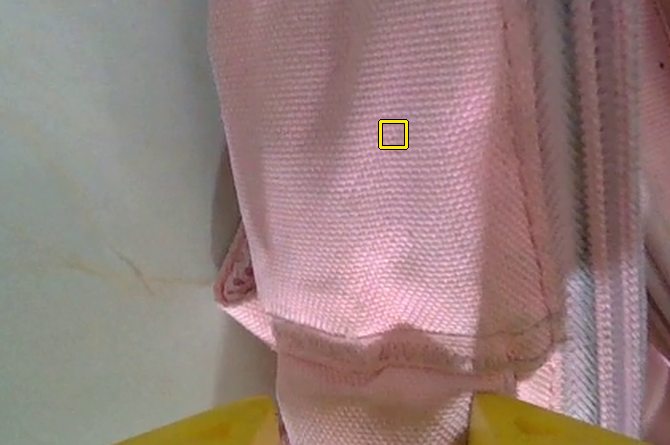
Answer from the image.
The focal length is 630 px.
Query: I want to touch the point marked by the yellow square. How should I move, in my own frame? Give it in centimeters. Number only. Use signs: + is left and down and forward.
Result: (-0.2, -4.5, 0.4)
